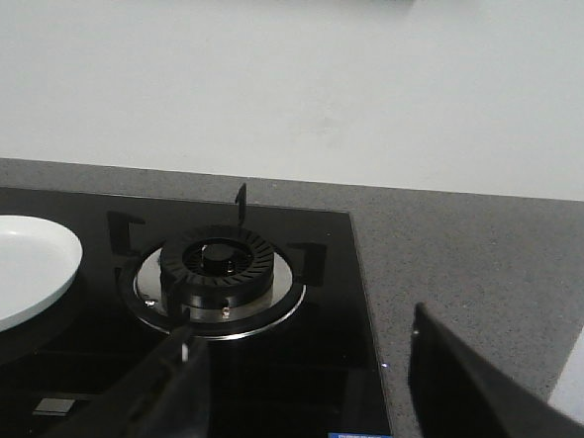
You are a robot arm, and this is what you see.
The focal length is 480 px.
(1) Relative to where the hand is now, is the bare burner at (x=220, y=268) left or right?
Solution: Left.
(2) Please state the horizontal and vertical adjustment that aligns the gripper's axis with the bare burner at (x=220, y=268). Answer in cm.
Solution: Left: 7.6 cm, down: 12.7 cm.
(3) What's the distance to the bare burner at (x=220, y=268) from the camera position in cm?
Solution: 45.8 cm.
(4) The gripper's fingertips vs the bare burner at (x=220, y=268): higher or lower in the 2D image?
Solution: Lower.
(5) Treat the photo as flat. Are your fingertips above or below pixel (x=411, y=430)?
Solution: Above.
